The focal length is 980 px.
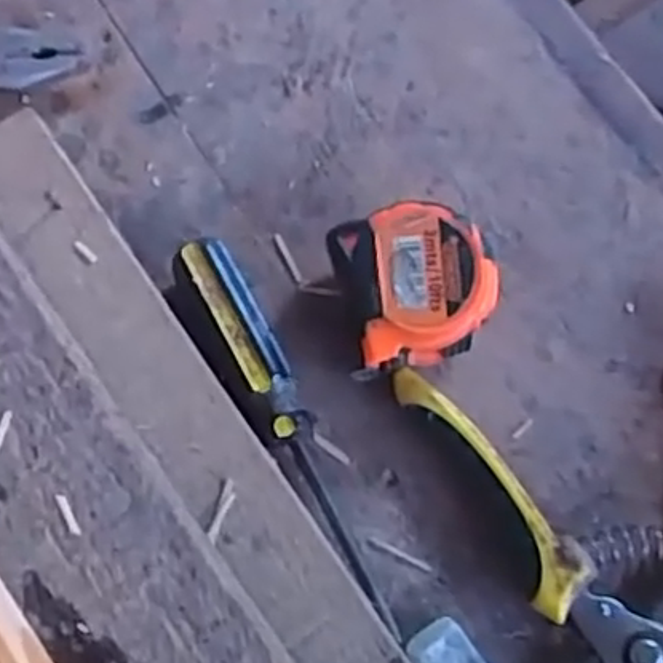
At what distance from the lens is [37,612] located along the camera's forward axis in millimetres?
286

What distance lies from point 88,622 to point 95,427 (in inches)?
2.34

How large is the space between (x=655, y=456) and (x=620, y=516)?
0.030m

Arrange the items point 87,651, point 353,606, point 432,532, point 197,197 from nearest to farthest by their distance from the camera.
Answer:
point 87,651 < point 353,606 < point 432,532 < point 197,197

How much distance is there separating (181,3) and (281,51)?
1.95 inches

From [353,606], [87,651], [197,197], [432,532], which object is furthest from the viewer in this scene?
[197,197]

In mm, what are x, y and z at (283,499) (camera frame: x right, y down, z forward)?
(-17, 61, 350)

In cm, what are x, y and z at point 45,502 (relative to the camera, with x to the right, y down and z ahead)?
(-8.8, 5.2, 29.7)

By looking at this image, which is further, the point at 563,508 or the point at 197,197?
the point at 197,197

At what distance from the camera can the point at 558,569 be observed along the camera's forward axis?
35.3 centimetres

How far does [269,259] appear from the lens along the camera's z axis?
410 millimetres

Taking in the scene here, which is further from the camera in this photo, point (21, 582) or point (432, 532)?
point (432, 532)

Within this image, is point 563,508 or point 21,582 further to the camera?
point 563,508

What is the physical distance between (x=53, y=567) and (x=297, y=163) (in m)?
0.206

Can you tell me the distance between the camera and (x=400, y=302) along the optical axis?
1.208 ft

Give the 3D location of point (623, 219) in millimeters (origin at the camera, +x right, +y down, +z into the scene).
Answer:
(122, -46, 410)

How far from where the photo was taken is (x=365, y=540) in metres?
0.372

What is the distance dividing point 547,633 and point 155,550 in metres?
0.161

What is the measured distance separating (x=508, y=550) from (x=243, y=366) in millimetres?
123

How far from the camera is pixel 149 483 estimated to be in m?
0.300

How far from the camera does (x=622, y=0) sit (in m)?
1.259

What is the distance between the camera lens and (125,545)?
29.3 cm

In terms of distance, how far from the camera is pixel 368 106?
16.88 inches
